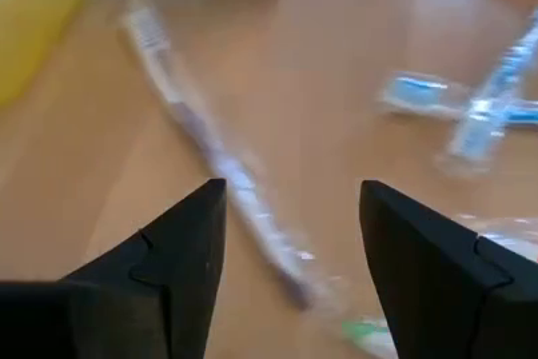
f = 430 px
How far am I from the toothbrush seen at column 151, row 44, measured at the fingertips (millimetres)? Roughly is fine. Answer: 162
